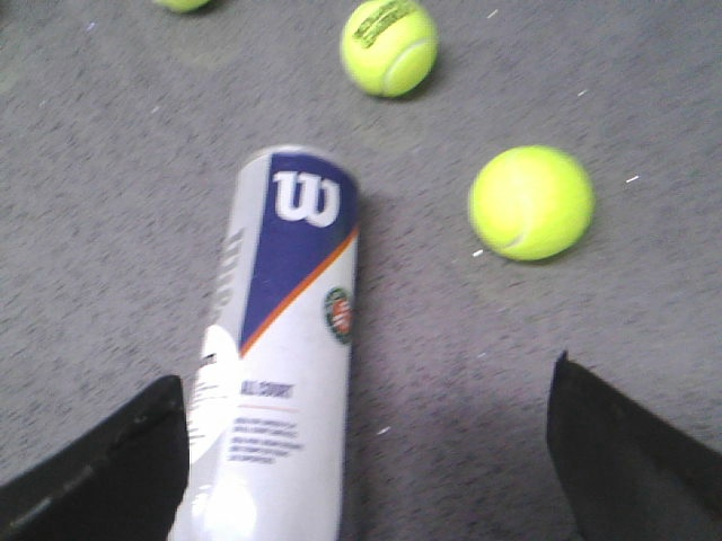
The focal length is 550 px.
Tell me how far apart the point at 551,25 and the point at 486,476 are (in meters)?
0.350

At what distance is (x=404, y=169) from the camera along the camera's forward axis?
15.18 inches

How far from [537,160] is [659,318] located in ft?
0.383

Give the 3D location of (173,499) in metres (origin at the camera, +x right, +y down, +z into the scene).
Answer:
(-0.034, 0.045, 0.104)

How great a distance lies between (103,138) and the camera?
0.419m

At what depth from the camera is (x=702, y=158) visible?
1.229 ft

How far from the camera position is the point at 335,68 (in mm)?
440

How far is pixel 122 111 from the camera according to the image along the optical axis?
0.432 m

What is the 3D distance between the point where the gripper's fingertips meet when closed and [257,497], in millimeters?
133

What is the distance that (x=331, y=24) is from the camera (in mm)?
466

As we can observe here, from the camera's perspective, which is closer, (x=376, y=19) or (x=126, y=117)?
(x=376, y=19)

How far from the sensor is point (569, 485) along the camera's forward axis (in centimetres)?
10.6

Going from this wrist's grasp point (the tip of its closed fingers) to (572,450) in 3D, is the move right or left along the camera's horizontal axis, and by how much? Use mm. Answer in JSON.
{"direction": "right", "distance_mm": 37}

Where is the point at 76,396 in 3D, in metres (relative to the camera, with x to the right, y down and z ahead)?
(-0.162, 0.080, 0.323)

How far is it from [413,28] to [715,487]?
35.7 centimetres

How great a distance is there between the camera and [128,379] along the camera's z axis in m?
0.325

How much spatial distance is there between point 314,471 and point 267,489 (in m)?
0.022

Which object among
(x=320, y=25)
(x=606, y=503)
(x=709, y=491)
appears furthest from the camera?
(x=320, y=25)

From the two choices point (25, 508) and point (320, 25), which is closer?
point (25, 508)

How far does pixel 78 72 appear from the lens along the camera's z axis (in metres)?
0.457

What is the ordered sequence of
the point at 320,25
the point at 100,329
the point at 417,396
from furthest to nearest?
the point at 320,25
the point at 100,329
the point at 417,396

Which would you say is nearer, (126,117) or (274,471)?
(274,471)

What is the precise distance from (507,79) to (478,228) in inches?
6.05

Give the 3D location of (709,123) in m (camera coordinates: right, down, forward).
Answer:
(0.244, -0.093, 0.389)

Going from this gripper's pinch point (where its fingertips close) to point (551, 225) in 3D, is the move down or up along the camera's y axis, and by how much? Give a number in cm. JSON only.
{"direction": "up", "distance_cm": 4.9}

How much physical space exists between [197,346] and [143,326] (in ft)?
0.124

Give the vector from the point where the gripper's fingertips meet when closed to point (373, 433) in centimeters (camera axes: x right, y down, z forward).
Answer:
(0.6, 6.3, 18.5)
